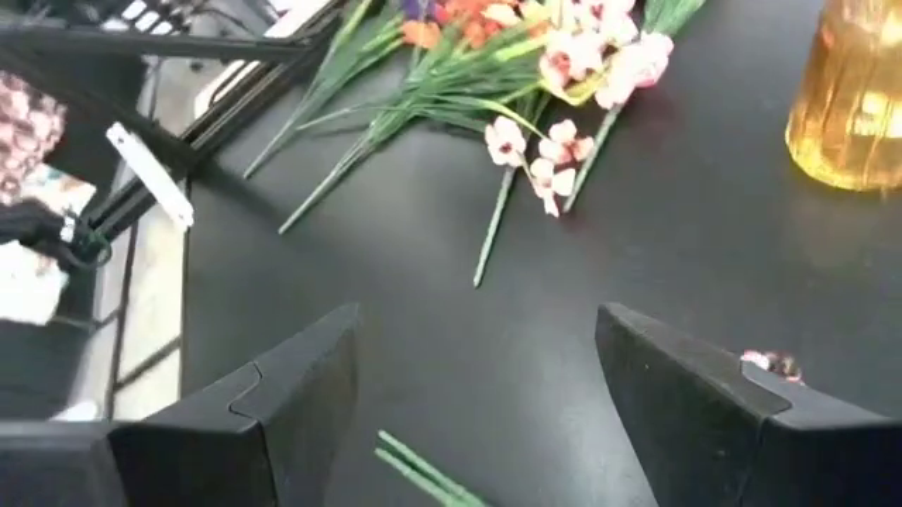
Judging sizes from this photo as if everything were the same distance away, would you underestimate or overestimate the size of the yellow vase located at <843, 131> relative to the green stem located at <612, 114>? Overestimate
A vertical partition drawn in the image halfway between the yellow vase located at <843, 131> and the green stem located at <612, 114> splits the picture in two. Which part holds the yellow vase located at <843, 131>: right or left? Right
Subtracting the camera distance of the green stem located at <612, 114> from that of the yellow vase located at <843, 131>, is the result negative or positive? Negative
